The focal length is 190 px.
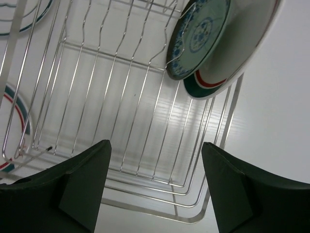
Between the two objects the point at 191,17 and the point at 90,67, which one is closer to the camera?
the point at 191,17

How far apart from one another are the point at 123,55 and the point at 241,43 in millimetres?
214

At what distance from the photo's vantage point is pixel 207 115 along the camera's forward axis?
0.362 metres

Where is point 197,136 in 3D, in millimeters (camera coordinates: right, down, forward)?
(74, 33, 360)

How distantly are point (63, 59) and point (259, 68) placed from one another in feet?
1.218

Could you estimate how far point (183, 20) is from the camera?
330 millimetres

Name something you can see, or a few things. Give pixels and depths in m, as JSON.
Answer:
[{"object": "racked banded plate", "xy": [247, 39], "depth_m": 0.202}, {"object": "blue patterned plate", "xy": [199, 34], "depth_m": 0.279}]

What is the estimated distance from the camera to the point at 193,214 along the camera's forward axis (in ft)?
1.194

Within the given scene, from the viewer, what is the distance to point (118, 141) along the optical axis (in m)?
0.356

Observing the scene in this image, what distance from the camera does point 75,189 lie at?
0.283 ft

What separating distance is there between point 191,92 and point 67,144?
0.799 ft

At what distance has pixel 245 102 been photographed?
364 millimetres

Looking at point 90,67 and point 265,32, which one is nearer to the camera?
point 265,32

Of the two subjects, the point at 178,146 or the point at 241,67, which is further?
the point at 178,146

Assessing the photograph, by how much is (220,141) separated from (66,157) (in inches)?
11.42

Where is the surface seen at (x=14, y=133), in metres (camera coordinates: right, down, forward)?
(-0.263, 0.027, 0.342)

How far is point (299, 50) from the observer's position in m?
0.367

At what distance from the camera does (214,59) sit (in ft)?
0.864
